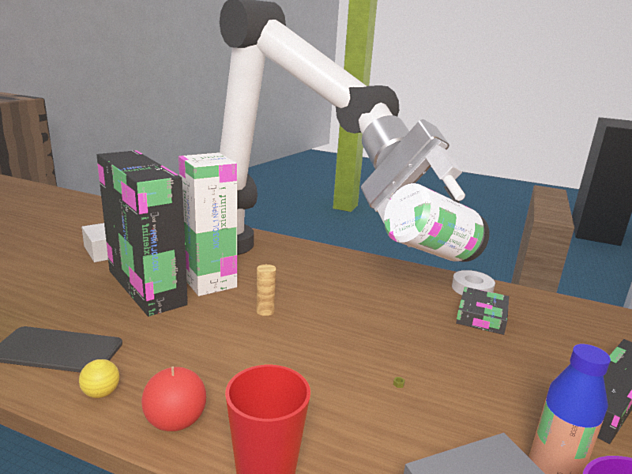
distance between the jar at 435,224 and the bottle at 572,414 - 9 inches
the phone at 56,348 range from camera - 25 inches
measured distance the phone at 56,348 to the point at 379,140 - 20 inches
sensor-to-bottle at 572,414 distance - 18 inches
